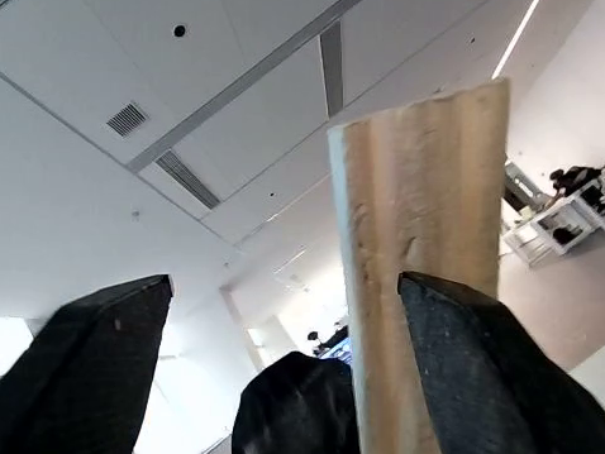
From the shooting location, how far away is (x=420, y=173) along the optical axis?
0.109 meters

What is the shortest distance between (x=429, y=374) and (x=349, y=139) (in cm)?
6.6

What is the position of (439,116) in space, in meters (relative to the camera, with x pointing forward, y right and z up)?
(0.107, 0.035, 0.028)

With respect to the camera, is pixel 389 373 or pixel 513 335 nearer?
pixel 513 335

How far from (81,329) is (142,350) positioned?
0.020m

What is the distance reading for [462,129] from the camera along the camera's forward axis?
107mm

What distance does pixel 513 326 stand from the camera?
2.62 inches

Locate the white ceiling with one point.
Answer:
[8, 55]

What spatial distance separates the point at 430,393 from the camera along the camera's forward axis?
0.269ft

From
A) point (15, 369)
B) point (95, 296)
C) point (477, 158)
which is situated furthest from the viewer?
point (477, 158)

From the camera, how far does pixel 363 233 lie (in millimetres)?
116

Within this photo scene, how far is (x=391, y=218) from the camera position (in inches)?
4.42

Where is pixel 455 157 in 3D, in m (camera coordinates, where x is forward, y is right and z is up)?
(0.108, 0.040, 0.018)

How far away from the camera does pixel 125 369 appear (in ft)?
0.230

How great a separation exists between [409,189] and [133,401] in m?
0.086

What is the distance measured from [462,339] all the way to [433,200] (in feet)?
0.158

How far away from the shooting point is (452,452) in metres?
0.071

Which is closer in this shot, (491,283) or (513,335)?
(513,335)
